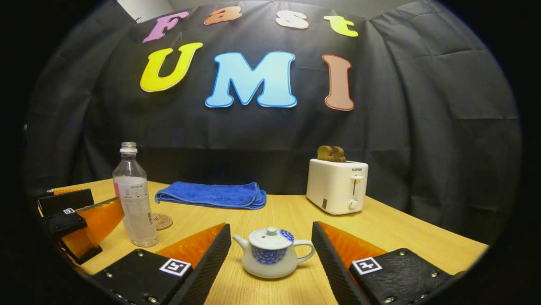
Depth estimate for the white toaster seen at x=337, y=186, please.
0.406 metres.

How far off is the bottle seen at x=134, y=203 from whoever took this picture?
Approximately 0.176 metres.

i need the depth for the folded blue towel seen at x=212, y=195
Depth: 0.480 metres.

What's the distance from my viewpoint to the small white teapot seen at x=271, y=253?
Estimated at 0.158 metres.

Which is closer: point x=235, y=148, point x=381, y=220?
I'd say point x=381, y=220.

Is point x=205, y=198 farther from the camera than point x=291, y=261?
yes

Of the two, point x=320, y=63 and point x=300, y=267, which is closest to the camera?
It's point x=300, y=267.

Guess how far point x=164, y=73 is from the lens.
Looks like 0.557 metres.

